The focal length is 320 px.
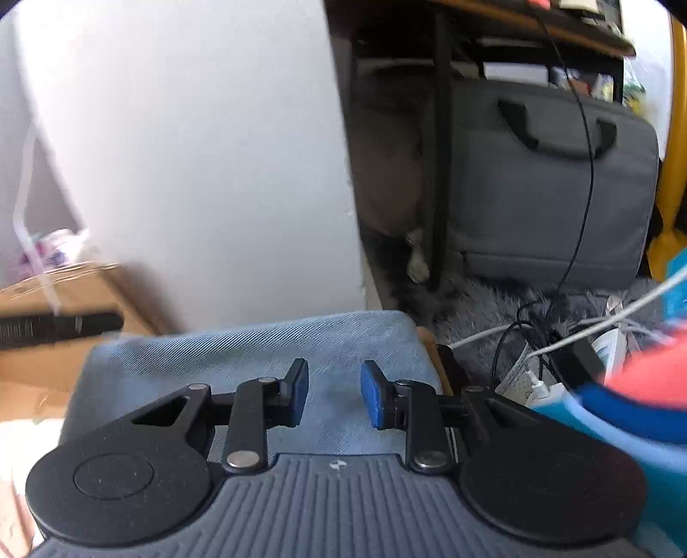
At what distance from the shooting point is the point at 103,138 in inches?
5.91

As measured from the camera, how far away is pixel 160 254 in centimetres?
21.7

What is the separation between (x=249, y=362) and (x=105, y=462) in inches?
4.92

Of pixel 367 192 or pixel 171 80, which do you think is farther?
pixel 367 192

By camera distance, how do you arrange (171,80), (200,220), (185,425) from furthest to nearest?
(200,220), (171,80), (185,425)

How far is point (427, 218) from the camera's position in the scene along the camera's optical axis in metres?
0.382

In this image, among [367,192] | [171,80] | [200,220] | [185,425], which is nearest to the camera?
[185,425]

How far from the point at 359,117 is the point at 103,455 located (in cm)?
53.5

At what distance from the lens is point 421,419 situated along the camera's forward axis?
0.237 ft

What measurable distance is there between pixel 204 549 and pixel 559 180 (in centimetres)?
44.0

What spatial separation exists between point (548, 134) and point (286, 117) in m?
0.322

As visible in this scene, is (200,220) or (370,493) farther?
(200,220)

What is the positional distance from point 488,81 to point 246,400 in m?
0.404

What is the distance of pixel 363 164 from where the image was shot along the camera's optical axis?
45.6 centimetres

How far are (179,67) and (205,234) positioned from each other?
119 mm

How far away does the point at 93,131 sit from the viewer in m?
0.144

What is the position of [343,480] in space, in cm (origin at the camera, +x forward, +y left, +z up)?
(5.1, 0.0, -3.4)

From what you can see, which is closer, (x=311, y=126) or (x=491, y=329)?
(x=311, y=126)

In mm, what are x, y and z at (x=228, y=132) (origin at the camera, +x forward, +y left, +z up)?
(168, 70, 98)

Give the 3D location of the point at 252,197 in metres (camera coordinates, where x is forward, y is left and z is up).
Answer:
(0.200, 0.060, 0.063)

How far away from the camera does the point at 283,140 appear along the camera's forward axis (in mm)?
177

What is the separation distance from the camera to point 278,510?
4.3cm

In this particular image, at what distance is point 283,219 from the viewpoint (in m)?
0.213
